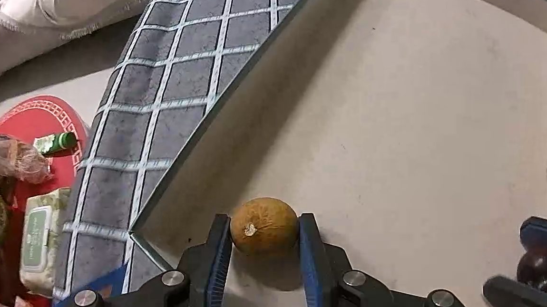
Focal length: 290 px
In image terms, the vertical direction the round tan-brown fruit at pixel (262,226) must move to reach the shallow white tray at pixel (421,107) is up.
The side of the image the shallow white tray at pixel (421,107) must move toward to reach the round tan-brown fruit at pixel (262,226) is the left.
